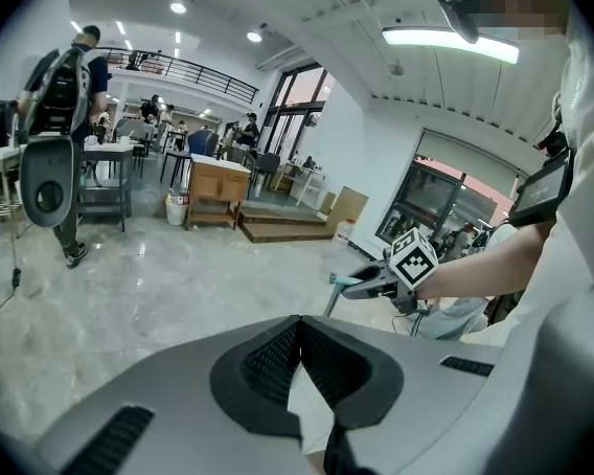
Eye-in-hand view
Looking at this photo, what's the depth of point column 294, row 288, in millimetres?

It's roughly 1402 mm from the lens.

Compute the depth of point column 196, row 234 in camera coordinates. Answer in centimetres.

Roughly 153.0 cm.

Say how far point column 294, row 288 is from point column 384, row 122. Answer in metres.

Roughly 3.278 m in a straight line.

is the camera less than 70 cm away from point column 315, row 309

no

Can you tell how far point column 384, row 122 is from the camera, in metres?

Estimated at 2.407 m.

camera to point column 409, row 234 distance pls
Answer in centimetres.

It's roughly 26.6 cm from the lens.

